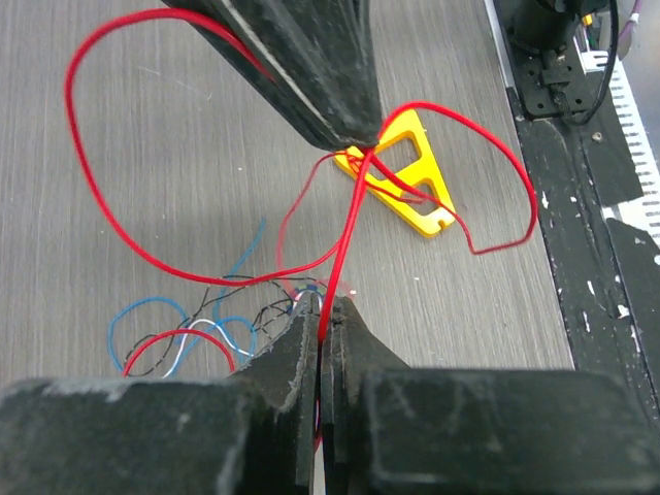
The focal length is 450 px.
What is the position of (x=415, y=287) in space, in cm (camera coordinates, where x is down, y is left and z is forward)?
(3.8, -8.1, 42.3)

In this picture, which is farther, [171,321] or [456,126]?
[456,126]

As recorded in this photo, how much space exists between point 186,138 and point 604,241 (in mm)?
437

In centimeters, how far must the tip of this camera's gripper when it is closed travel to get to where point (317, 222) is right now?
30.0

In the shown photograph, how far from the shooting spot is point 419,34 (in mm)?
500

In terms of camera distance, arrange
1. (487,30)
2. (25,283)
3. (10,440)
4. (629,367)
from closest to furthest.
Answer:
(10,440), (629,367), (25,283), (487,30)

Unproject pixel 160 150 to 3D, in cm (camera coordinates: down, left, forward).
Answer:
(-10.4, 18.0, 47.6)

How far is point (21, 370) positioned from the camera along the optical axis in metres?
0.421

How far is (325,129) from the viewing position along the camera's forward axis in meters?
0.097

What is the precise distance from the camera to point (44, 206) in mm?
465

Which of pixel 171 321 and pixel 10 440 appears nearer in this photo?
pixel 10 440

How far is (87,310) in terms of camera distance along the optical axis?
17.05 inches

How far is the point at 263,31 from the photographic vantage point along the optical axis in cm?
8.6

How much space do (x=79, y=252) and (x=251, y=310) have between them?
0.613 ft

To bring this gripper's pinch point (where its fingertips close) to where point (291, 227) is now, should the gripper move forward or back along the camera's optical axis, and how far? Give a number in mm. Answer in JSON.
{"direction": "forward", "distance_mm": 296}

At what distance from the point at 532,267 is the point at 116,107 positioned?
46.9 cm

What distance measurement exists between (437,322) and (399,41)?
31.3 cm

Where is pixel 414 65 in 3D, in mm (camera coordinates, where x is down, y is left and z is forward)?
(-201, -93, 489)

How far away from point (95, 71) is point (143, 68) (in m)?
0.056

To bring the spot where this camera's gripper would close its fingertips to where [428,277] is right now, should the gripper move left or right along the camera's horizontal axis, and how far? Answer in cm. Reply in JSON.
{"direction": "right", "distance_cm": 9.6}

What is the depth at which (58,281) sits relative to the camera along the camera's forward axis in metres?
0.443

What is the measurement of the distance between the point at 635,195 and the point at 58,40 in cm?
65.4

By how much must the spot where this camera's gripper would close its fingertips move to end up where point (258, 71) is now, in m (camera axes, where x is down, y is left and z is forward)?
(-0.055, 0.014, -0.056)

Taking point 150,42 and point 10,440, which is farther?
point 150,42

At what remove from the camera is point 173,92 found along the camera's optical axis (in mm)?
494

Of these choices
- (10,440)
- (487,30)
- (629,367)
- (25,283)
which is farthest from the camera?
(487,30)

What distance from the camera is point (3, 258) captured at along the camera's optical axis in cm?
45.1
